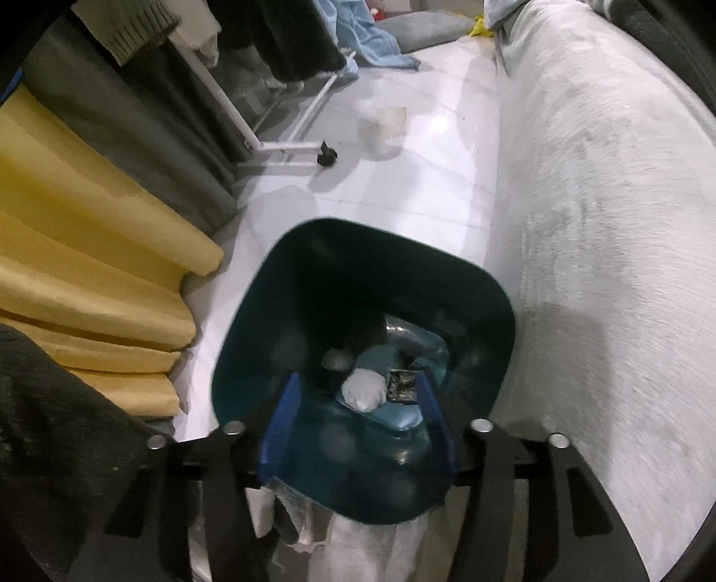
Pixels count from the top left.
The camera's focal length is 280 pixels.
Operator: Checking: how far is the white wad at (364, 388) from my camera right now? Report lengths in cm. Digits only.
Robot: 42.6
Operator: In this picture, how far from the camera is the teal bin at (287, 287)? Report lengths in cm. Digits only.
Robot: 27.5
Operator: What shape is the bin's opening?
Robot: It is roughly square with rounded corners.
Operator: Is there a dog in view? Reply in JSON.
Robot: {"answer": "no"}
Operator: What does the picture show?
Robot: A gripper is held over a dark teal bin with a few small items in it, on a pale floor between a yellow curtain-like cloth and a light grey upholstered surface.
